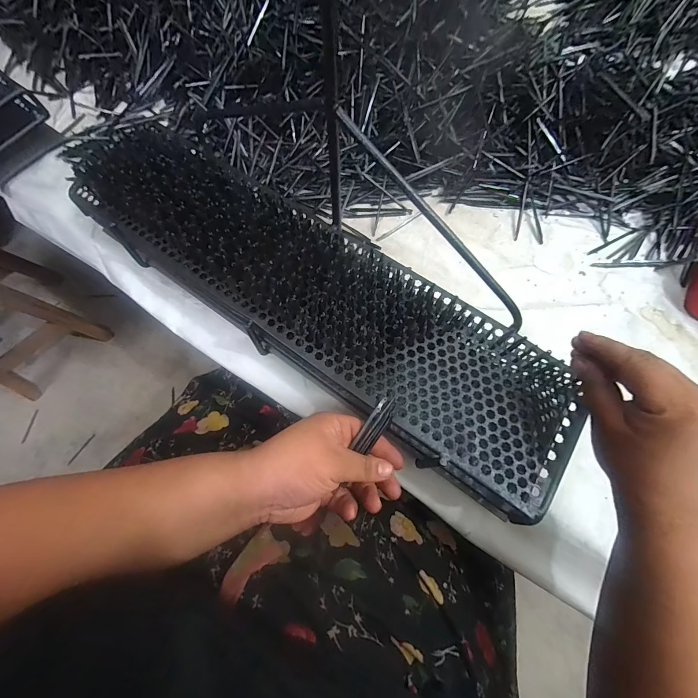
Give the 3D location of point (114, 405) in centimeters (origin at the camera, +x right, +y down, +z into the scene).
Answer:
(-62.7, 15.0, 88.6)

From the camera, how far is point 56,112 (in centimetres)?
53.6

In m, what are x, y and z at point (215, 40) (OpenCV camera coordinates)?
(-0.190, -0.438, 0.470)

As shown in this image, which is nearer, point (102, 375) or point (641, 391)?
point (641, 391)

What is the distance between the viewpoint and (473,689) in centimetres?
25.8

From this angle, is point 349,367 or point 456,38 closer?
point 349,367

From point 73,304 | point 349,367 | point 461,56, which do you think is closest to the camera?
point 349,367

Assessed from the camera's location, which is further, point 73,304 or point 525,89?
point 73,304

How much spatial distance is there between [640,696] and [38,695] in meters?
0.36

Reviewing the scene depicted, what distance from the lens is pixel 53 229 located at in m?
0.49

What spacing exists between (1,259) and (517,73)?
1.31m

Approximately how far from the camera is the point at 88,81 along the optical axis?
54.9cm

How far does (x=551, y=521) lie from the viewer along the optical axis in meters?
0.34

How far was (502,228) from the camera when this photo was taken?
1.528ft

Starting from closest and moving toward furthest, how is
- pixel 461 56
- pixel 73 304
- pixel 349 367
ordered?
pixel 349 367 < pixel 461 56 < pixel 73 304

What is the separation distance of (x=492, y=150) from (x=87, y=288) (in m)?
1.17

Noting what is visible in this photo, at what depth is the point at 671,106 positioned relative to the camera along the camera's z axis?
0.42 metres

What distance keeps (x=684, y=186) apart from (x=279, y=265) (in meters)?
0.54

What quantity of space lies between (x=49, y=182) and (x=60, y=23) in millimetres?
316

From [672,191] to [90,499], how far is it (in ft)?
2.37

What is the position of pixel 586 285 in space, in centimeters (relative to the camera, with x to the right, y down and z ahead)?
(31.2, -8.3, 43.5)

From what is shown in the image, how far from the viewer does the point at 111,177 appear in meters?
0.37

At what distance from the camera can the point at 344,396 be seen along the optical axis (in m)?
0.34
